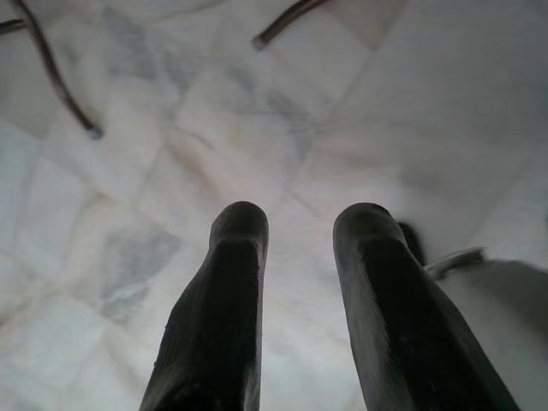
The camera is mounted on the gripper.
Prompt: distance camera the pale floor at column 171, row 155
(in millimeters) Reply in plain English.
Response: In camera coordinates, the pale floor at column 171, row 155 has a depth of 715 mm.

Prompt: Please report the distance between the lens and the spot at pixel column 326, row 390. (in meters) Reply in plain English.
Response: The camera is separated from the spot at pixel column 326, row 390 by 0.666 m.

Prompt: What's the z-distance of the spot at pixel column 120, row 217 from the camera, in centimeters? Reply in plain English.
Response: Seen from the camera, the spot at pixel column 120, row 217 lies at a depth of 75.2 cm.

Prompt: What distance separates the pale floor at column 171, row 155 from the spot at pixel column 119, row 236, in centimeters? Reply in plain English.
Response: The actual distance between the pale floor at column 171, row 155 and the spot at pixel column 119, row 236 is close to 21.4 cm.

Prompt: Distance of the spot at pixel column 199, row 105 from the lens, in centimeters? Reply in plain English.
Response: The spot at pixel column 199, row 105 sits 69.7 cm from the camera.

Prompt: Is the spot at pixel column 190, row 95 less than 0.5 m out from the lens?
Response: No

